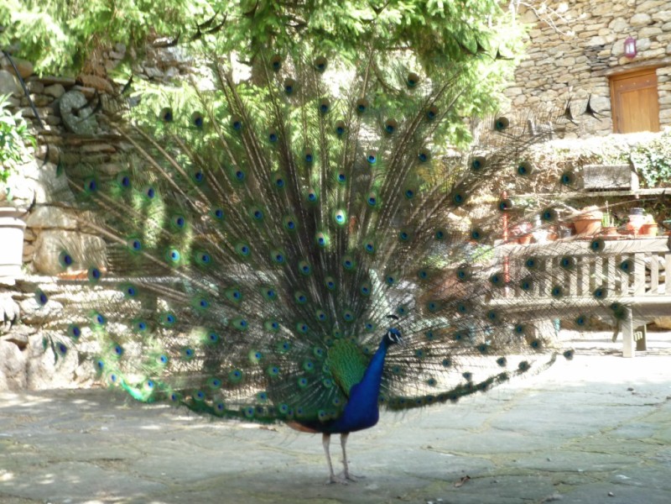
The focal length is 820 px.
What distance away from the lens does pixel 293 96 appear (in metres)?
4.12

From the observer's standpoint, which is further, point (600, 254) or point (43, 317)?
point (43, 317)

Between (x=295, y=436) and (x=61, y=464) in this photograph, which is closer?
(x=61, y=464)

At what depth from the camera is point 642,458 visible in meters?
4.45

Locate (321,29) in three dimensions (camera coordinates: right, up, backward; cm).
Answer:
(-11, 174, -643)

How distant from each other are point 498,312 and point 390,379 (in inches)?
24.7

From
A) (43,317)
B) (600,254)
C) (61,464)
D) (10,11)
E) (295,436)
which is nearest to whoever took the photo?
(600,254)

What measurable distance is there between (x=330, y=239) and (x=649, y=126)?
15.1m

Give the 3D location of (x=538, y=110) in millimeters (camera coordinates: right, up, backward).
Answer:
(983, 686, -3975)

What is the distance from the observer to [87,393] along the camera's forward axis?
756cm

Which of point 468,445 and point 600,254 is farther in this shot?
point 468,445

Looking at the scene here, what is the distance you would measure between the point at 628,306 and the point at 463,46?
315 cm

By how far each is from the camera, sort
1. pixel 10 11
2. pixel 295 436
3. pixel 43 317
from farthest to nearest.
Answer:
pixel 43 317
pixel 10 11
pixel 295 436

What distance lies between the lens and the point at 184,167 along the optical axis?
410cm

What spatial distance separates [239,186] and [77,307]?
0.98 m

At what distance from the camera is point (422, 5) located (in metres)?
7.02

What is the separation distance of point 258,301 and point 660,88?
1529 cm

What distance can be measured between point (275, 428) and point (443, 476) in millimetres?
1522

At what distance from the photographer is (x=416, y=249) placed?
13.4ft

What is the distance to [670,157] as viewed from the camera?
516 inches

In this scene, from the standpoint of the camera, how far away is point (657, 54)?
16.9 m

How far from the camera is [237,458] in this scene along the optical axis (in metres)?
4.87

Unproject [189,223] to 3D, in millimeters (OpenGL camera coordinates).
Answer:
(-721, 143, -4055)
